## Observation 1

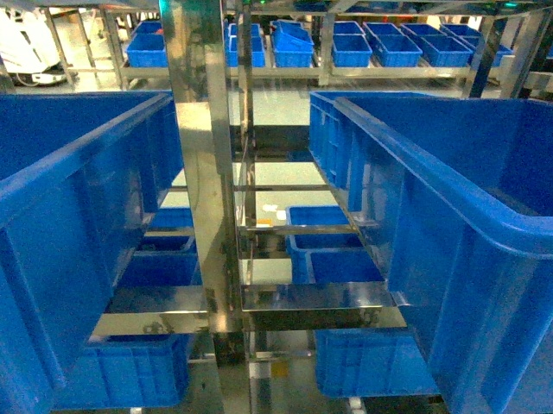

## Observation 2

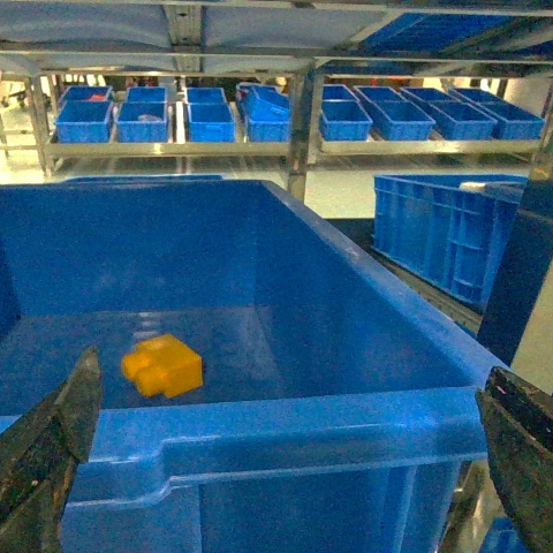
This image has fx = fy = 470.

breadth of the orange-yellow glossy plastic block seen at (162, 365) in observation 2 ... 6.9 centimetres
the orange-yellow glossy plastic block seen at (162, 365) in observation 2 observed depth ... 41.8 centimetres
